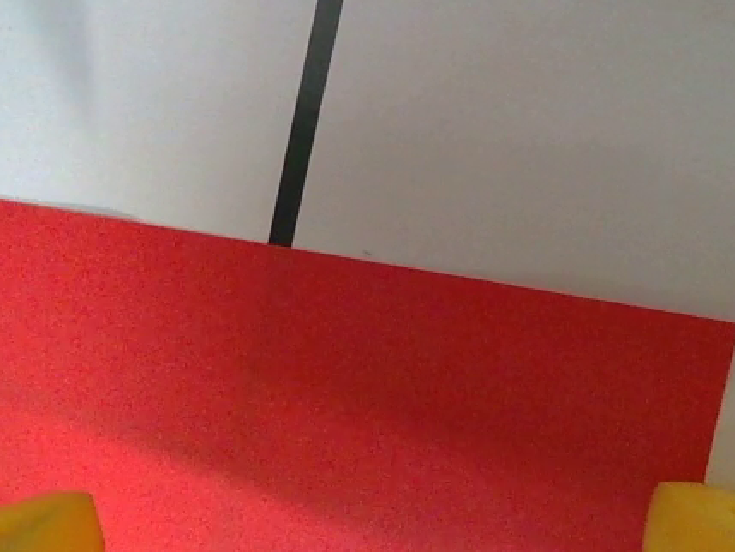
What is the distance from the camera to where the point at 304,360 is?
0.106m

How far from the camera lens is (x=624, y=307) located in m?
0.093

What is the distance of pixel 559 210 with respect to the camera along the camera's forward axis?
95mm

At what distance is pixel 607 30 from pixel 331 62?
39 mm

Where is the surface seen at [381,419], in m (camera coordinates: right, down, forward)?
(0.002, 0.022, 0.104)

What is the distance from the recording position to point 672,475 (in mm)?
94

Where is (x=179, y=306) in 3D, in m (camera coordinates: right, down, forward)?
(-0.031, 0.005, 0.110)

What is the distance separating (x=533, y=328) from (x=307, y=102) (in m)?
0.047

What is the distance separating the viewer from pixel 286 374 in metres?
0.107

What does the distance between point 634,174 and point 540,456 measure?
0.138 ft

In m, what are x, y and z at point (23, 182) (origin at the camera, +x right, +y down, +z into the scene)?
(-0.060, -0.016, 0.116)

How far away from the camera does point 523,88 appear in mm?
94

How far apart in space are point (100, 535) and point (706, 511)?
78mm

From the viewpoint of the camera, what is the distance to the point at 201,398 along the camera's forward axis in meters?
0.111

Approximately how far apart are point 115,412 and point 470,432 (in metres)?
0.060

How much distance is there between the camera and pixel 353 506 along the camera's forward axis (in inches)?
4.17

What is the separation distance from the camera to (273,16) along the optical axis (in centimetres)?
10.2

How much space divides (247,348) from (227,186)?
0.026 m
